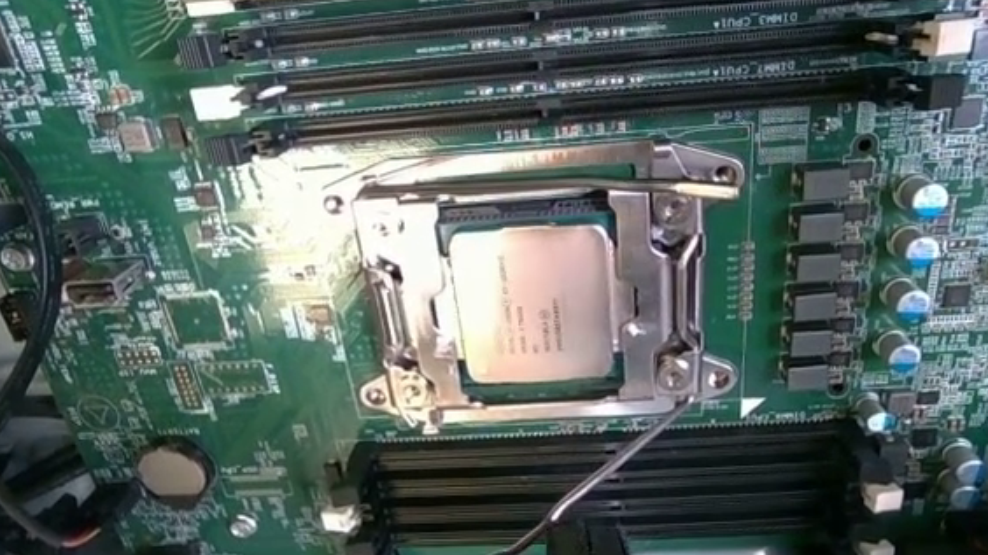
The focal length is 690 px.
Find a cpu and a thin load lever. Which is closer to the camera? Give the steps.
Cpu: at (535, 305), depth ≈ 17.2 cm
Thin load lever: at (610, 468), depth ≈ 19.3 cm
Depths: 17.2 < 19.3
Closer: cpu
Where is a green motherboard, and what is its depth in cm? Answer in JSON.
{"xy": [183, 312], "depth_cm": 18.8}
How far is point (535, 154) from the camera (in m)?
0.164
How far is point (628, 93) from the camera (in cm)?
15.4
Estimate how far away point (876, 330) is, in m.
0.180
